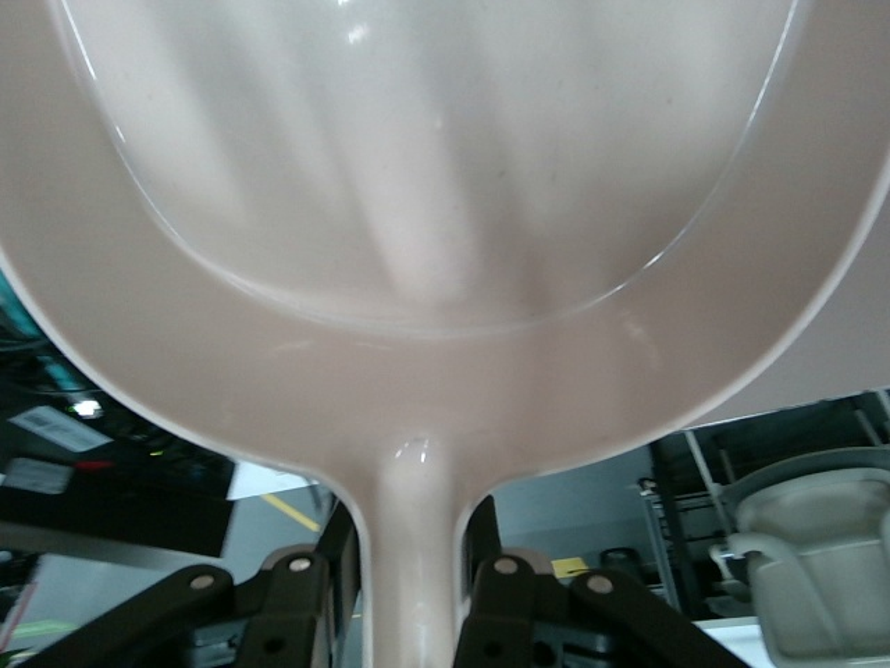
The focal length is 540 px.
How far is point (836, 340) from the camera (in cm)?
46.8
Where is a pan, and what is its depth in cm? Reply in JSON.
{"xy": [445, 209], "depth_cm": 18.0}
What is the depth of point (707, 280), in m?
0.16
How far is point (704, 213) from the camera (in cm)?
16.8
